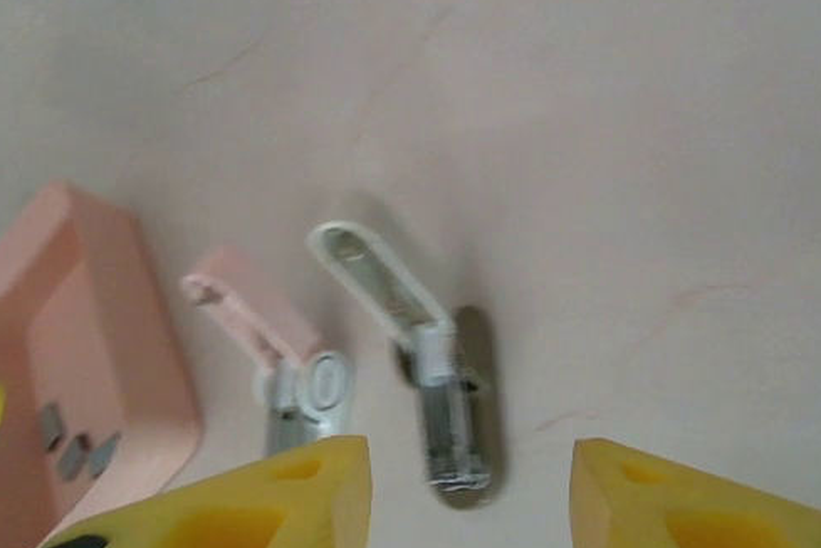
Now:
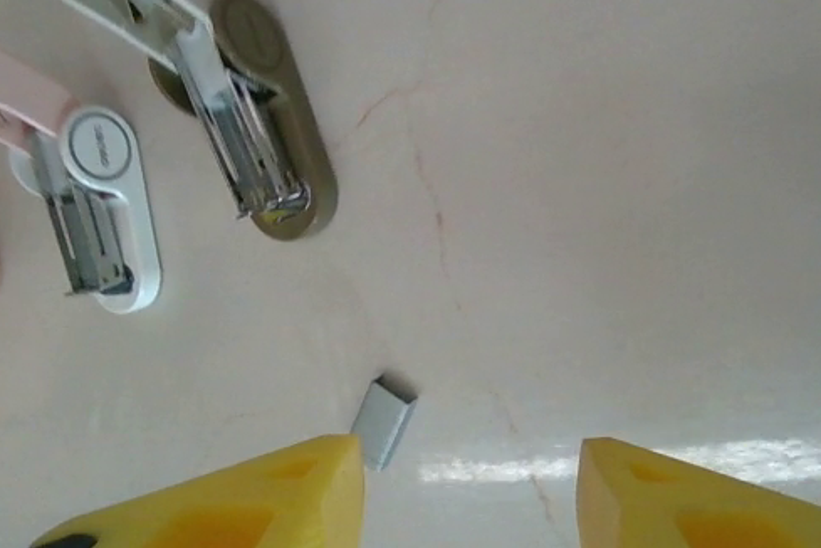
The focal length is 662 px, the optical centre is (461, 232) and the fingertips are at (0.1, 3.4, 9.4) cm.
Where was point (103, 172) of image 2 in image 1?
[320, 403]
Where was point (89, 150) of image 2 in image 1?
[317, 385]
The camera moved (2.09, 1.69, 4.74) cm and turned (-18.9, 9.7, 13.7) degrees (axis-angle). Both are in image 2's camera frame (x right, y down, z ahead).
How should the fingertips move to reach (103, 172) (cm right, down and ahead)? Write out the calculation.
Same point in image 1: (320, 403)
Lens distortion: small
With the camera's turn undone = (320, 403) rotated by (18.9, -9.7, -13.7) degrees = (225, 227)
Parallax in x = 225 − 103 = 122 px
Pixels from centre = 225 − 461 = -236 px
Depth = (focal length × move right − pixels from centre × move ahead) / parallax = (662 × 2.09 − (-236) × 4.74) / 122 = (1383.58 − (-1118.64)) / 122 = 2502.22 / 122 = 20.5 cm
Right of the camera = (x − centre x) × depth / focal length = (103 − 461) × 20.5 / 662 = -11.1 cm
Down from the camera = (y − centre y) × depth / focal length = (172 − 232) × 20.5 / 662 = -1.9 cm
Offset = (right, down, depth) − fingertips = (-11.1, -1.9, 20.5) − (0.1, 3.4, 9.4) = (-11.2, -5.3, 11.1) cm
If I closed now, would that point be between the fingertips? no
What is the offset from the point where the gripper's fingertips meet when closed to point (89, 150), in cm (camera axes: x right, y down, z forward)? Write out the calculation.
Same point in image 1: (317, 385)
Lens distortion: small
With the camera's turn undone = (317, 385) rotated by (18.9, -9.7, -13.7) degrees = (216, 211)
Parallax in x = 216 − 89 = 127 px
Pixels from centre = 216 − 461 = -245 px
Depth = (focal length × move right − pixels from centre × move ahead) / parallax = (662 × 2.09 − (-245) × 4.74) / 127 = (1383.58 − (-1161.3)) / 127 = 2544.88 / 127 = 20.0 cm
Right of the camera ≈ -11.4 cm
Down from the camera ≈ -2.5 cm
Offset = (right, down, depth) − fingertips = (-11.4, -2.5, 20.0) − (0.1, 3.4, 9.4) = (-11.5, -5.9, 10.6) cm
If I closed now, would that point be between the fingertips? no
